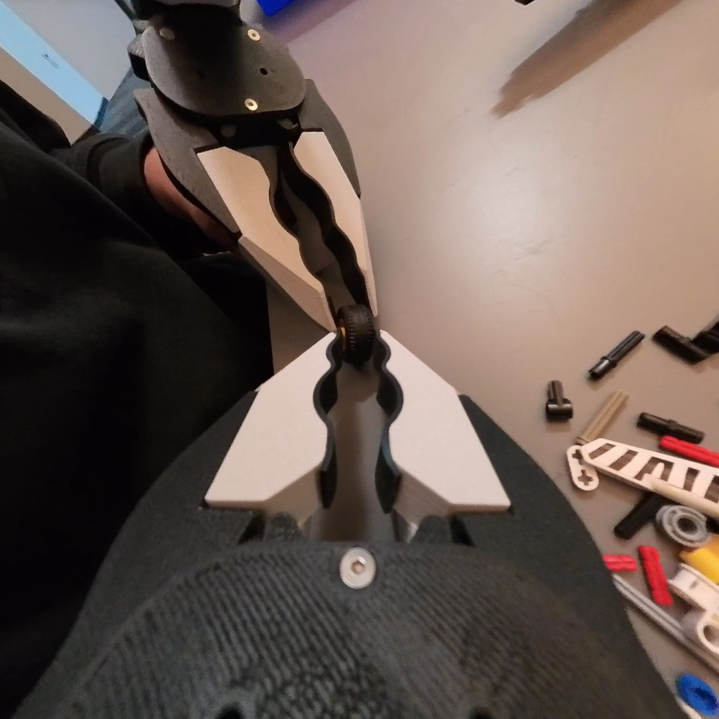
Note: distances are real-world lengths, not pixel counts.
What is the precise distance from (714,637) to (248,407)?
0.487 ft

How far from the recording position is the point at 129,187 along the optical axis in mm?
208

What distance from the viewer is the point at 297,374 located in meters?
0.102

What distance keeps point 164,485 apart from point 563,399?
5.28 inches

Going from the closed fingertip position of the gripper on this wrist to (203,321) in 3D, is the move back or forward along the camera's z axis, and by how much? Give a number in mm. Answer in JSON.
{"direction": "forward", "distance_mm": 59}

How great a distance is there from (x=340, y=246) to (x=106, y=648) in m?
0.155

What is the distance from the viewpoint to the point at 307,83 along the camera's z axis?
0.533ft

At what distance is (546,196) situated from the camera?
0.155 m

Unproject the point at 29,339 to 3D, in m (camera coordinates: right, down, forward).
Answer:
(-0.153, -0.009, 0.140)

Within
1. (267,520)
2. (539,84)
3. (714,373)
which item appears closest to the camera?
(267,520)

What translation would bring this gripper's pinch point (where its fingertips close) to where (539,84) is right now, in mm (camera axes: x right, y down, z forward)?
(106, -148, 25)

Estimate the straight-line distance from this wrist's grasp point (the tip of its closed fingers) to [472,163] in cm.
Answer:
12.6

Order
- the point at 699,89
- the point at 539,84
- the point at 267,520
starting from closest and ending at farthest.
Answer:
the point at 267,520 < the point at 699,89 < the point at 539,84

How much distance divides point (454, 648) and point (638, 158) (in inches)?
8.07

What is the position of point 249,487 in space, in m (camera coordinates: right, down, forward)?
(-0.024, 0.028, 0.066)

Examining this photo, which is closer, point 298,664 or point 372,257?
point 298,664

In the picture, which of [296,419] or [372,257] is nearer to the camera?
[296,419]

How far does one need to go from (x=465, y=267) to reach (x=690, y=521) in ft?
0.425

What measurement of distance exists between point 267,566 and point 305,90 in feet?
0.667

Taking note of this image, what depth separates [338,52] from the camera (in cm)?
28.2

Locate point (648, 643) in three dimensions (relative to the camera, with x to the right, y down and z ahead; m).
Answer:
(0.090, 0.089, 0.094)

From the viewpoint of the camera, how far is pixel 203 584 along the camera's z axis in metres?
0.048

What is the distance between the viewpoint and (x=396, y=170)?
20.4 centimetres

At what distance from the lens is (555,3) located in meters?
0.193

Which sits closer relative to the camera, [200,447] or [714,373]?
[200,447]

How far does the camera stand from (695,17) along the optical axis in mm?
152

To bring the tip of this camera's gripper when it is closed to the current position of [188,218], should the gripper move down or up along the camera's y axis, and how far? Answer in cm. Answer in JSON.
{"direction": "up", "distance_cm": 7.9}
